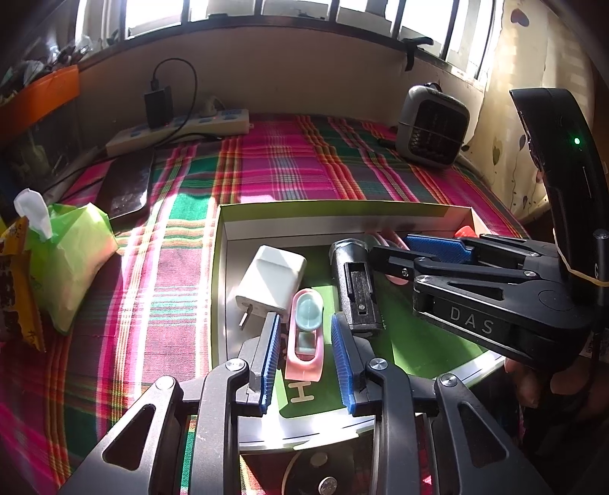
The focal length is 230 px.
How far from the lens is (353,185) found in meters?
0.25

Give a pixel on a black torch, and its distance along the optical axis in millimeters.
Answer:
[352, 282], 139 millimeters

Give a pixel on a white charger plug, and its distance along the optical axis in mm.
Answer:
[272, 284], 132 mm

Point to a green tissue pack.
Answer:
(72, 259)

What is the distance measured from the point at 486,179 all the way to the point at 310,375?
0.56 meters

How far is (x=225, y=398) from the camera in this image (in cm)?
6.1

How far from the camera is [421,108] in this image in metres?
0.26

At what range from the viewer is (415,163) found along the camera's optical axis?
328mm

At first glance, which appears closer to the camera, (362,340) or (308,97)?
(362,340)

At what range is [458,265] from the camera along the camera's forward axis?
9.9 cm

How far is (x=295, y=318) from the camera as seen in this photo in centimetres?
11.9

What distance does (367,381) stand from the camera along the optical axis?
0.245ft

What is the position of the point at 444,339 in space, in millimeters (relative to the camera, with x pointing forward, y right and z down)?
(140, 101, 58)

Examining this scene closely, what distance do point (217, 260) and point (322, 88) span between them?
426 mm

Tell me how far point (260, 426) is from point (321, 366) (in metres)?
0.05

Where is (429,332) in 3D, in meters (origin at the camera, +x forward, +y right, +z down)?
(0.143, 0.089, 0.052)

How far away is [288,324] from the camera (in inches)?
4.86

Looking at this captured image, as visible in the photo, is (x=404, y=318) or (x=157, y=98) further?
(x=157, y=98)

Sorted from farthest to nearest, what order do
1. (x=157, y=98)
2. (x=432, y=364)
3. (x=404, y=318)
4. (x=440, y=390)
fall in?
(x=157, y=98), (x=404, y=318), (x=432, y=364), (x=440, y=390)

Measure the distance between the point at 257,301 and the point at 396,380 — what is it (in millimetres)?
82

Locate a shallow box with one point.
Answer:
(223, 232)

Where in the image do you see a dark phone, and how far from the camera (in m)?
[128,187], 0.198 m
